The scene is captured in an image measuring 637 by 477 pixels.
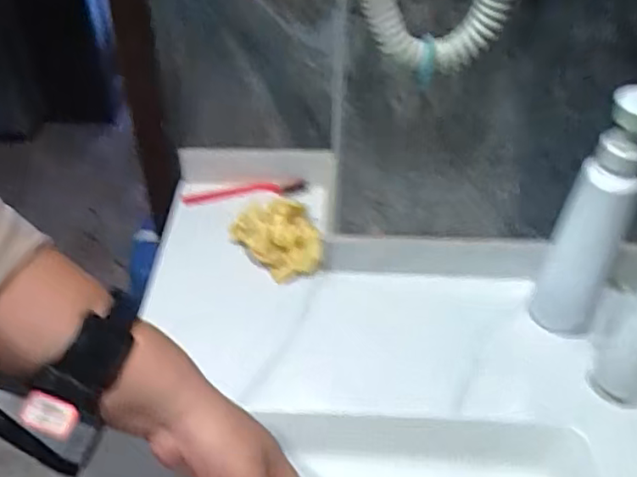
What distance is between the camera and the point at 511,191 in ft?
2.159

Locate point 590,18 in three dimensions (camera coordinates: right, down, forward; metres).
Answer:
(0.230, -0.187, 0.544)

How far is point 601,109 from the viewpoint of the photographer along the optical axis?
0.591 meters

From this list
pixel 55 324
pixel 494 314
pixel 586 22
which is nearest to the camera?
pixel 55 324

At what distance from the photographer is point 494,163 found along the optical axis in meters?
0.640

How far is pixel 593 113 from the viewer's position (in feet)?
1.951

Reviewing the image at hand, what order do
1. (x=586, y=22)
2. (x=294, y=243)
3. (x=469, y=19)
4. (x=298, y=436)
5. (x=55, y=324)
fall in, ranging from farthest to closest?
1. (x=294, y=243)
2. (x=298, y=436)
3. (x=586, y=22)
4. (x=469, y=19)
5. (x=55, y=324)

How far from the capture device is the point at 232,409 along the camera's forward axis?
1.378ft

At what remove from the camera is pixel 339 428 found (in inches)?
23.40

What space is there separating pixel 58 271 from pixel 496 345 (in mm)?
441

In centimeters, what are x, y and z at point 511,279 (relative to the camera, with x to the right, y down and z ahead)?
(21.2, 4.5, 70.2)

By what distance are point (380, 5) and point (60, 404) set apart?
0.380 metres

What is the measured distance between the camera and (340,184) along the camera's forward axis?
66.5cm

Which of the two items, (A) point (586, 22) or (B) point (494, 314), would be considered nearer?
(A) point (586, 22)

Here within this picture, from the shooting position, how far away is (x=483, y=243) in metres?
0.694

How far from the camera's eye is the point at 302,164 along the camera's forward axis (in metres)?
0.818

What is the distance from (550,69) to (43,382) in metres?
0.491

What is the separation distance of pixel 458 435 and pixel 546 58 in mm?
355

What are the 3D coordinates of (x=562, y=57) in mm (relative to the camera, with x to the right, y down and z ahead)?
(218, -163, 572)

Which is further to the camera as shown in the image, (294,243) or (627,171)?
(294,243)

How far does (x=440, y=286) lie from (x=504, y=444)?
182mm

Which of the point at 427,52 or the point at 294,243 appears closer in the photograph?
the point at 427,52

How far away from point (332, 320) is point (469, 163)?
216 millimetres
